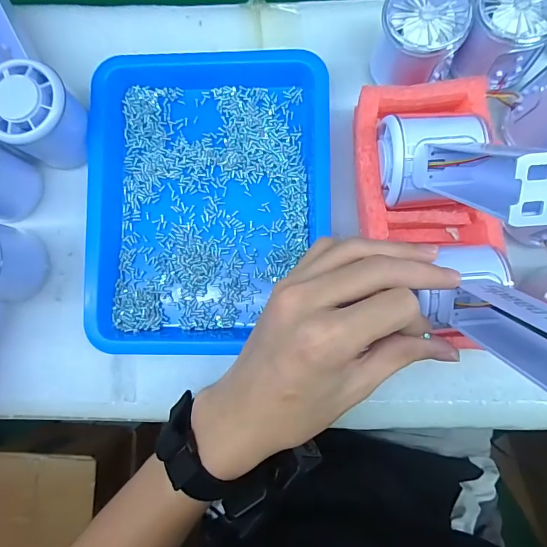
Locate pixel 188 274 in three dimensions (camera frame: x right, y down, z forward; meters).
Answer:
(-0.065, 0.000, 0.295)

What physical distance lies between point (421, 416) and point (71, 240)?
11.96 inches

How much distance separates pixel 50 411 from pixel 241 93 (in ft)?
0.950

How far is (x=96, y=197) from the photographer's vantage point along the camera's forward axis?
0.283 metres

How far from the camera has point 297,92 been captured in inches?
11.87

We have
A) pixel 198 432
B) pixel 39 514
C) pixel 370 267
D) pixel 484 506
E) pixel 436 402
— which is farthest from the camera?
pixel 39 514

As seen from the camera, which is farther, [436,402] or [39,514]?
[39,514]

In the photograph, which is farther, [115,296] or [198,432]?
[115,296]

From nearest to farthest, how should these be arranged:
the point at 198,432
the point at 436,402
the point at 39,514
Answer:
the point at 198,432 → the point at 436,402 → the point at 39,514

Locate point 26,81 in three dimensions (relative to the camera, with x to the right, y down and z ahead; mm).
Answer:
(-162, -126, 252)

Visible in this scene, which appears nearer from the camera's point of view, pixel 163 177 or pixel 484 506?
pixel 163 177

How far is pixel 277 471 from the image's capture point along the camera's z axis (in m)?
0.241

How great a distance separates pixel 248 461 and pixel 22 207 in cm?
25.3

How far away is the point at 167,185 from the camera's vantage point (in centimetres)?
30.3

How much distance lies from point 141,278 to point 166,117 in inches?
5.08

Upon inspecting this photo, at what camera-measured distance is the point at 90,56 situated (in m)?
0.312

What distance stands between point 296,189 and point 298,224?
0.089ft

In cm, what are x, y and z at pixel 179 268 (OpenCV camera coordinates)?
(-7.2, -0.4, 29.6)

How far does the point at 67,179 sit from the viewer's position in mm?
309

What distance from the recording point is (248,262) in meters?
0.297

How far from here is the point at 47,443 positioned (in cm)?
80.8

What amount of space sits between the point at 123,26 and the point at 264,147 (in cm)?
16.3

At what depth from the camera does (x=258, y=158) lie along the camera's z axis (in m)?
0.300
